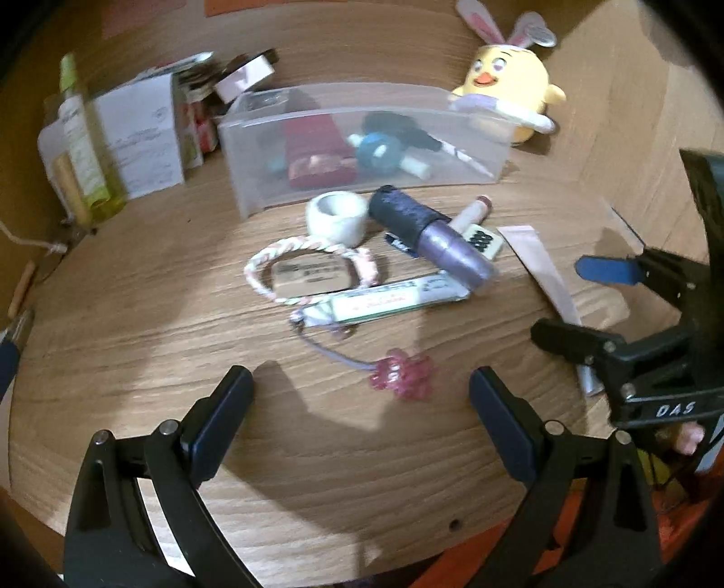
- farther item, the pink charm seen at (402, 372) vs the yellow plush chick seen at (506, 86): yellow plush chick
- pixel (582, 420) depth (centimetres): 10.2
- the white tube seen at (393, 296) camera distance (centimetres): 13.8
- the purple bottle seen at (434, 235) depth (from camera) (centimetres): 14.6
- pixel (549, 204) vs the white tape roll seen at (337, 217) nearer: white tape roll seen at (337, 217)
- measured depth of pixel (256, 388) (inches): 4.6
